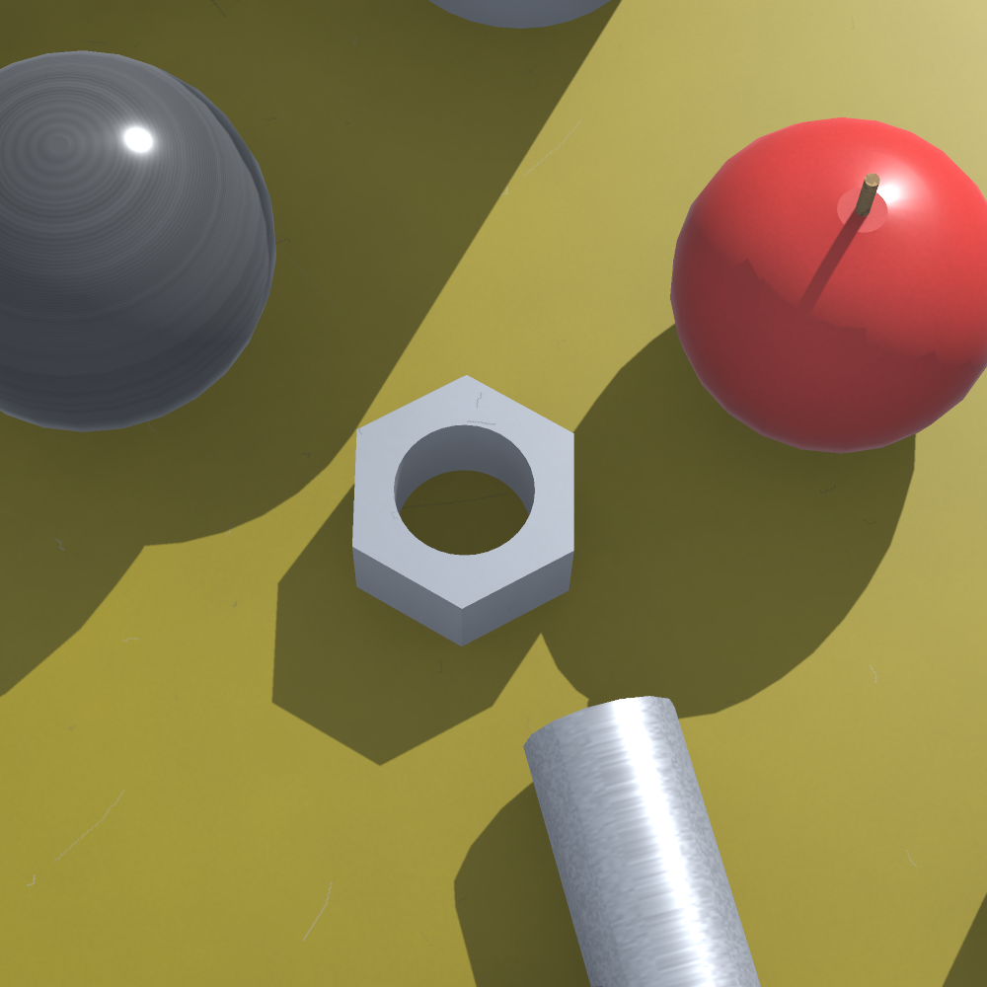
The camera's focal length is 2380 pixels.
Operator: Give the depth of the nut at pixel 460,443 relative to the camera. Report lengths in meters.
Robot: roughly 0.430 m
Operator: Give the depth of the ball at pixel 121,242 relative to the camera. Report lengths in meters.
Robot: roughly 0.389 m
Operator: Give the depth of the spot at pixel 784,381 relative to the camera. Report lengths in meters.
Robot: roughly 0.406 m
